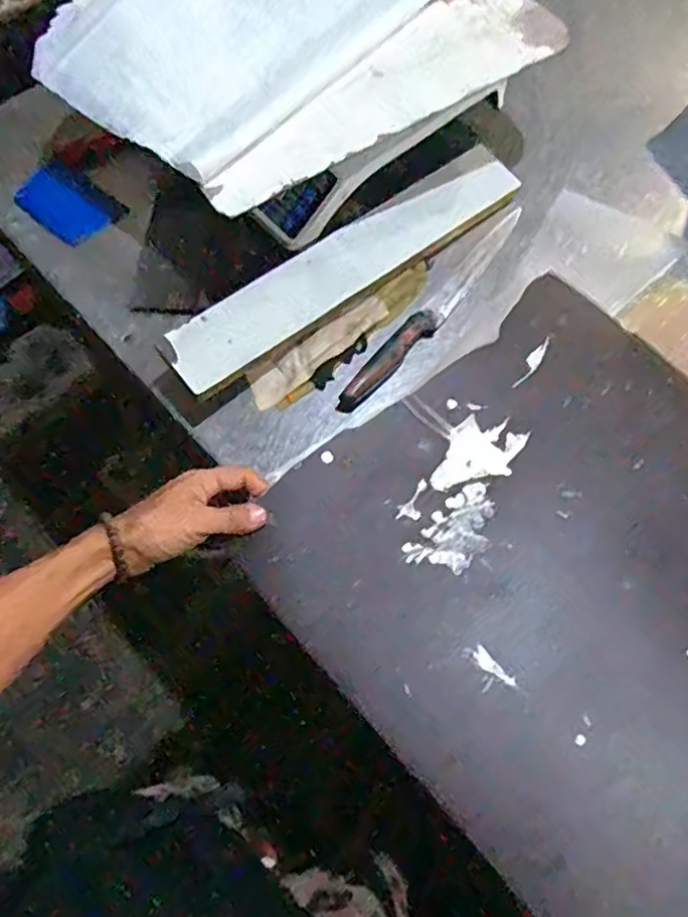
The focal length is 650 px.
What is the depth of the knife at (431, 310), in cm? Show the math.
Opposite edges: (520, 215), (336, 411)
Physical size parallel to the image plane ≈ 28.8 cm
Size in pixels = √((520 - 336)² + (411 - 215)²) = 269 px
Depth = focal length · physical size / size in pixels = 650 · 28.8 / 269 = 69.6 cm
